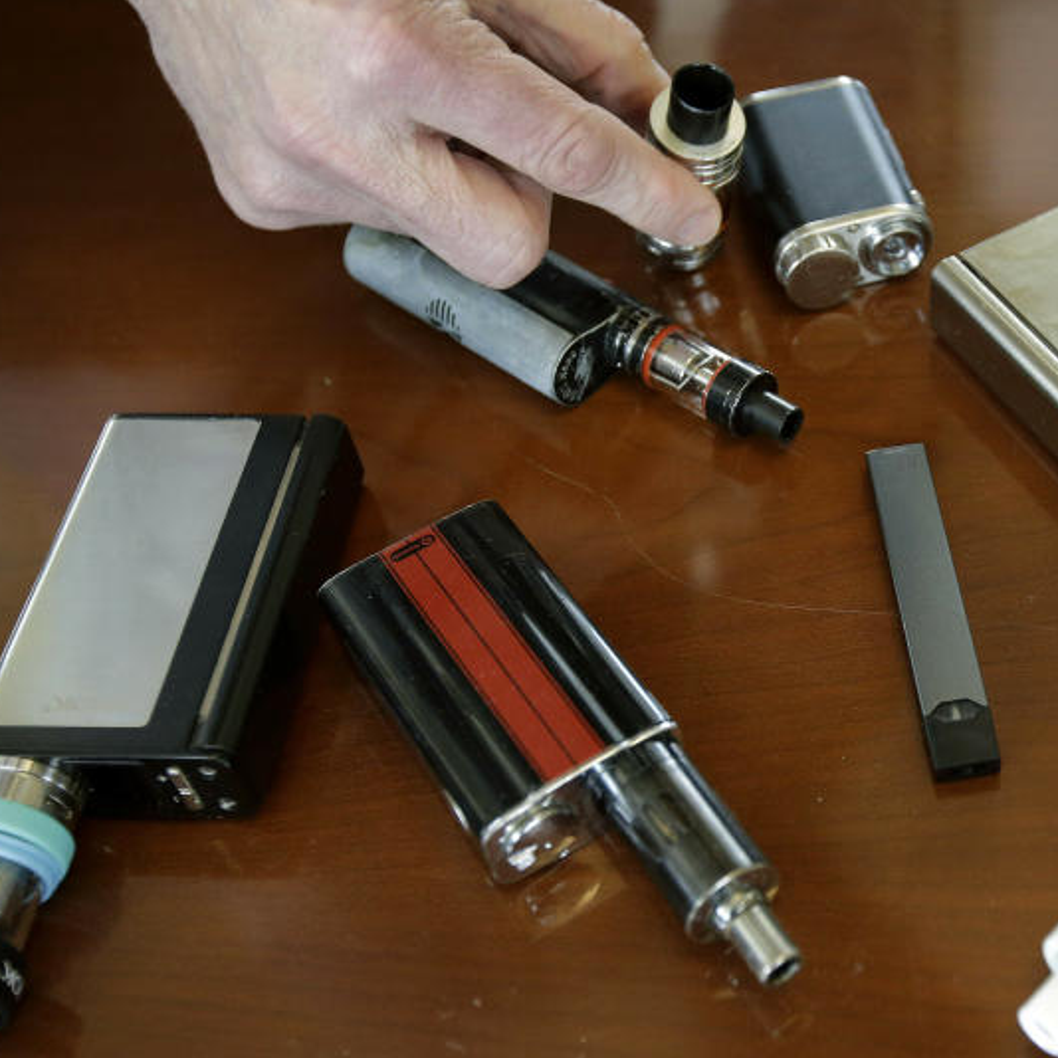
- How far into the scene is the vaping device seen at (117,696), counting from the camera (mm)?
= 448
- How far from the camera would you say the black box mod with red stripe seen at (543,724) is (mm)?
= 439
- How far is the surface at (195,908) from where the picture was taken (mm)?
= 447
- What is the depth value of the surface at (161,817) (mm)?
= 458
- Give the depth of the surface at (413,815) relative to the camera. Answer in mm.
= 457
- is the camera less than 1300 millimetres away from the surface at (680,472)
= Yep
